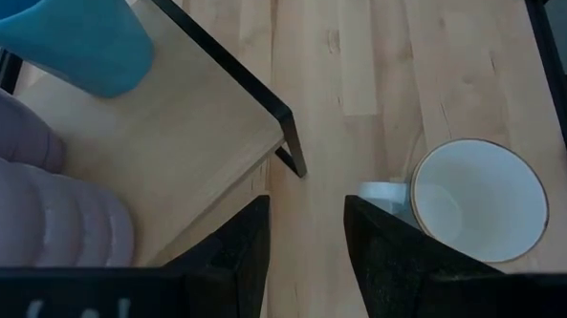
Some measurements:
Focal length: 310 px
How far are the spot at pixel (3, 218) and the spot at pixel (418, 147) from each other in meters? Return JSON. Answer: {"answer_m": 0.365}
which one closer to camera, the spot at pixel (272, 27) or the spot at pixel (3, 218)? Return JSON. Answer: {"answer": "spot at pixel (3, 218)"}
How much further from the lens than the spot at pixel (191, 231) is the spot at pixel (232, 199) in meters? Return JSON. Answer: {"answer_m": 0.145}
